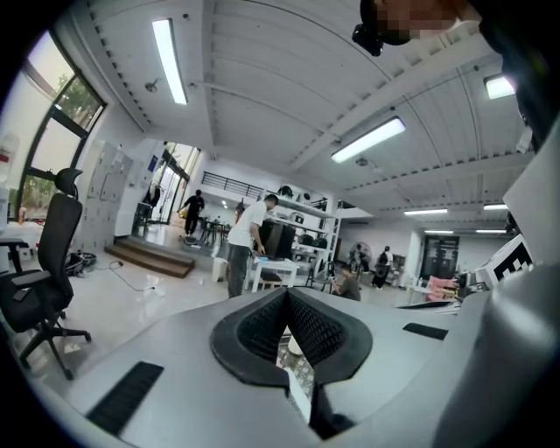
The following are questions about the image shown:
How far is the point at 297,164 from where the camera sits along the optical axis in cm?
274.3

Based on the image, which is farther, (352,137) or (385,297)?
(385,297)

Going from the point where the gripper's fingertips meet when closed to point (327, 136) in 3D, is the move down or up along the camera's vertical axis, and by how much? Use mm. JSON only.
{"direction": "up", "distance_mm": 1383}

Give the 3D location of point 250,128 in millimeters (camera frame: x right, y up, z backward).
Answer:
(-609, 1724, -2067)

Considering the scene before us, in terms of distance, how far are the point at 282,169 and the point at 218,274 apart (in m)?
2.636

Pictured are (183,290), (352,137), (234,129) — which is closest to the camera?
(183,290)

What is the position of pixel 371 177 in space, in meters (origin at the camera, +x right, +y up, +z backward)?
(2.001, 1.054, -2.638)

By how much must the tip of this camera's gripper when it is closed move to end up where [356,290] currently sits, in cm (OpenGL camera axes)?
(114.3, -101.9, -171.7)

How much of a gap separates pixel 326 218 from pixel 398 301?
9.894 feet

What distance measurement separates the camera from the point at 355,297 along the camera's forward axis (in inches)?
69.60

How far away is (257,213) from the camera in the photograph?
1705 mm

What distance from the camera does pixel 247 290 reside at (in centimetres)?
212.7

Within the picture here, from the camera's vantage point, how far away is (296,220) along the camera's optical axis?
9.178 ft

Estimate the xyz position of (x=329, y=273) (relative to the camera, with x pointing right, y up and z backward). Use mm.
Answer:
(861, -966, -2364)

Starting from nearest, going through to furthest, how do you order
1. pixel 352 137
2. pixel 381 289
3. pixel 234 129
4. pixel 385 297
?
1. pixel 352 137
2. pixel 234 129
3. pixel 385 297
4. pixel 381 289

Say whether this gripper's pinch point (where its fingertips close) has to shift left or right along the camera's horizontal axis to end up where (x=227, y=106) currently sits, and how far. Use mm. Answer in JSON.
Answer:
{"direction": "left", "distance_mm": 889}

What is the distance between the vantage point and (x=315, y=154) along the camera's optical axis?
2158 millimetres

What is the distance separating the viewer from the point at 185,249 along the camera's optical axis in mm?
2535

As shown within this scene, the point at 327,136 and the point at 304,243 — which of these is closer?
the point at 327,136

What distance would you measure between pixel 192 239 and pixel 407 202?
6.158 metres

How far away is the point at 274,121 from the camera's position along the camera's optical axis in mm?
1826

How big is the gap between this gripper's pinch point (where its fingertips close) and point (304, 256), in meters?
2.933

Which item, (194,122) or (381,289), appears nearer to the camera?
(194,122)

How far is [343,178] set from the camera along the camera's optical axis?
305.7 centimetres

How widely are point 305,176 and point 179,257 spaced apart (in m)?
3.368

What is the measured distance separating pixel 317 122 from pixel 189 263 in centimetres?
325.3

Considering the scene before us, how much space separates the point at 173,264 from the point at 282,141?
3074mm
